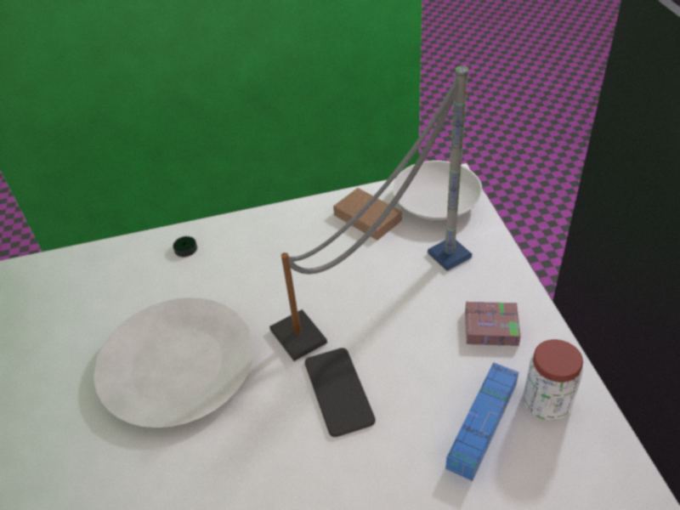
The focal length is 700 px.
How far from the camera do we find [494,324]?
1.19 metres

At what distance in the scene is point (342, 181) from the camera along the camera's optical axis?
194.7 centimetres

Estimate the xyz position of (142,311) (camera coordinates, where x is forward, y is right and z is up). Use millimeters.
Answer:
(1267, -357, -102)

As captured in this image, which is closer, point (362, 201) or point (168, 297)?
point (168, 297)

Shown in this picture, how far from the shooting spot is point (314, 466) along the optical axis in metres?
1.06

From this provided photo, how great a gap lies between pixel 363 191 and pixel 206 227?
1.094 feet

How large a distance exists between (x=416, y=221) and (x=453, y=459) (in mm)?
549

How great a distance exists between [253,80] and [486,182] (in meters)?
1.38

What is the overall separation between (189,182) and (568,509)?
1.23 m

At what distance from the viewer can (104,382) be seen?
1166 millimetres

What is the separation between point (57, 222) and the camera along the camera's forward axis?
1.81 m

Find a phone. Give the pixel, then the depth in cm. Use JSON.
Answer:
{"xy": [339, 393], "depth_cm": 113.5}

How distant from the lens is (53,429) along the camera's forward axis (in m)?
1.13

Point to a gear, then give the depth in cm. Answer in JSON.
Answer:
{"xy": [184, 246], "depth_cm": 138.9}

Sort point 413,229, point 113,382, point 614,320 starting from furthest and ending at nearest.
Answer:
point 614,320 > point 413,229 > point 113,382

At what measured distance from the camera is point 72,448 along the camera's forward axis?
1104 mm

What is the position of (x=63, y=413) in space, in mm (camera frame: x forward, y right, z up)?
(1151, -453, -260)

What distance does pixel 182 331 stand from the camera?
1.25 m

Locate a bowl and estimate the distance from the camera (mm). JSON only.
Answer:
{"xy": [434, 190], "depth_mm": 1480}

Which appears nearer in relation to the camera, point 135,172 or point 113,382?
point 113,382

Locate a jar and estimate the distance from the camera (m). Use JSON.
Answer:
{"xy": [552, 379], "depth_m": 1.012}
